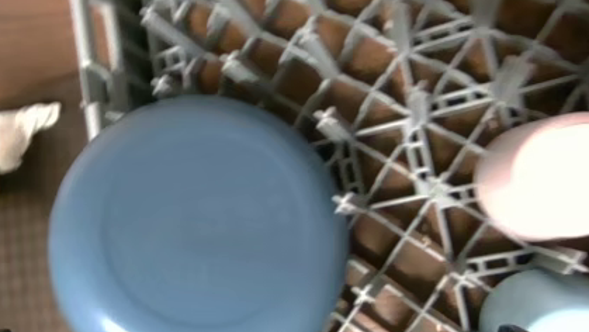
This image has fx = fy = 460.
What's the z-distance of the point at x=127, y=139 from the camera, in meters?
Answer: Its depth is about 0.273 meters.
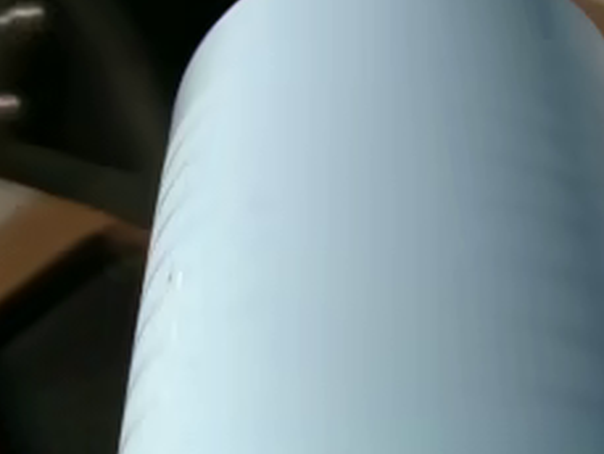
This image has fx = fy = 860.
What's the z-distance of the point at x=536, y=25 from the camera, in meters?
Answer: Its depth is about 0.103 meters.
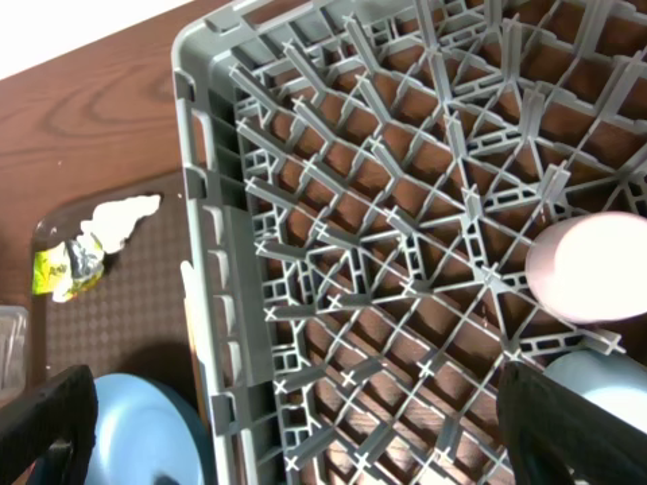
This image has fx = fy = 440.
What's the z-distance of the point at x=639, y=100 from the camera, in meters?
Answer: Its depth is about 0.333 meters.
